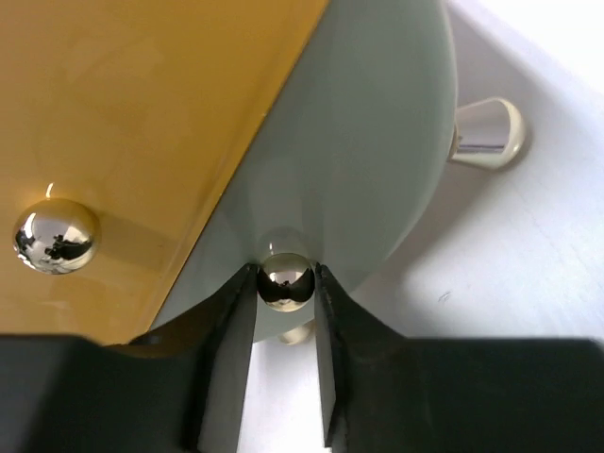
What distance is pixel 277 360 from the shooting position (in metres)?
0.258

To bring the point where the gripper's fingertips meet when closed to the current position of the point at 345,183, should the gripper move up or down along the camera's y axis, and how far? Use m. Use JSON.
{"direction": "up", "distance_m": 0.032}

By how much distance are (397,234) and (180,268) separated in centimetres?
8.2

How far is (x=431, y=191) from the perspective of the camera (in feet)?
0.417

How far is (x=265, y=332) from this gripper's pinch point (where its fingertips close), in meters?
0.046

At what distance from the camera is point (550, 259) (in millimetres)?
114

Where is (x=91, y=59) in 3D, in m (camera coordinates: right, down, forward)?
(-0.047, -0.039, 0.082)

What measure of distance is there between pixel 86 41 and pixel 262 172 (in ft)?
0.170

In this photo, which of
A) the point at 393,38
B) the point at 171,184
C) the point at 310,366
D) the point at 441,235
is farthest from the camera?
the point at 310,366

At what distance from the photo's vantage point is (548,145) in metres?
0.125

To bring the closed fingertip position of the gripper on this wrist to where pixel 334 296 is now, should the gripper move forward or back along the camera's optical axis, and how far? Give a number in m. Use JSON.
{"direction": "back", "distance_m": 0.042}

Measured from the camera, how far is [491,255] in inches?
5.24

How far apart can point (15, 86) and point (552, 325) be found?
0.513ft

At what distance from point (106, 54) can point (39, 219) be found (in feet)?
0.175

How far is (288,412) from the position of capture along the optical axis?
22.7 centimetres

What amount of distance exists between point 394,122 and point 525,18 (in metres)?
0.097

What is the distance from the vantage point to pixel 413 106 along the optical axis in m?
0.099

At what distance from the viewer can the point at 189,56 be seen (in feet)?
0.267

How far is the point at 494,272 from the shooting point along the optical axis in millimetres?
130

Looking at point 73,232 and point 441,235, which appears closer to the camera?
point 73,232

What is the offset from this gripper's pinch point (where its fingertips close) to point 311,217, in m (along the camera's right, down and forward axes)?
(0.010, -0.022, -0.024)

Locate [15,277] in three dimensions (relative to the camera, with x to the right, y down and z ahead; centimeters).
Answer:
(-10.1, 1.6, 12.8)

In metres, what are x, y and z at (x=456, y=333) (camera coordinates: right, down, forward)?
(0.058, 0.038, 0.137)

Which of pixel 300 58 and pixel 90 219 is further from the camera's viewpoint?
pixel 90 219

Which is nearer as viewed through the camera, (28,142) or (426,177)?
(28,142)

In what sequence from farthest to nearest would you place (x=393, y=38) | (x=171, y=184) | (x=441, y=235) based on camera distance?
(x=441, y=235) → (x=171, y=184) → (x=393, y=38)
